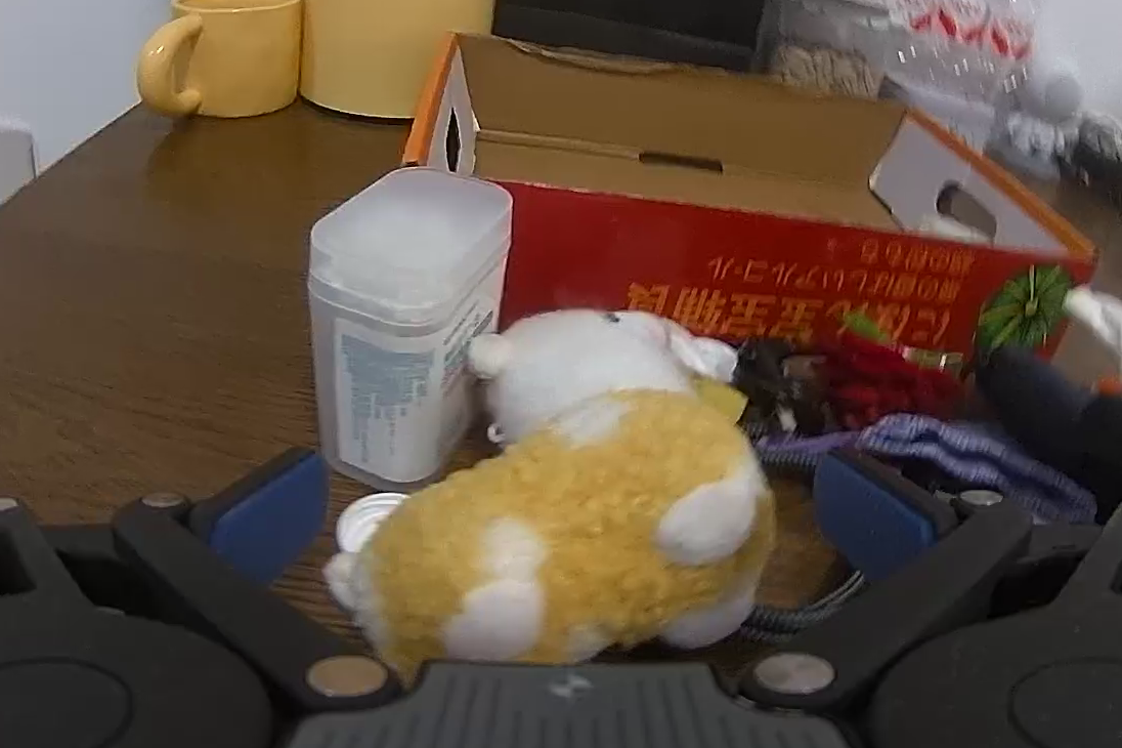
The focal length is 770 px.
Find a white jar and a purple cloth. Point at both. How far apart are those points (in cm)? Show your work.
White jar: pixel (402, 327), depth: about 19.4 cm
Purple cloth: pixel (967, 452), depth: about 21.5 cm
Difference across the image: about 17.5 cm
Depth difference = 21.5 - 19.4 = 2.1 cm
Total distance = sqrt(difference across the image^2 + depth difference^2) = sqrt(17.5^2 + 2.1^2) = 17.6 cm
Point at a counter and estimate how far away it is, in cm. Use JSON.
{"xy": [97, 278], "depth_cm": 29.7}
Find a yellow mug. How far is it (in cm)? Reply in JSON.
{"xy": [239, 52], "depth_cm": 46.0}
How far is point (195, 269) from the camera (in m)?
0.32
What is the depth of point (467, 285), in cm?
20.8
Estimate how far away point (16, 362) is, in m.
0.24
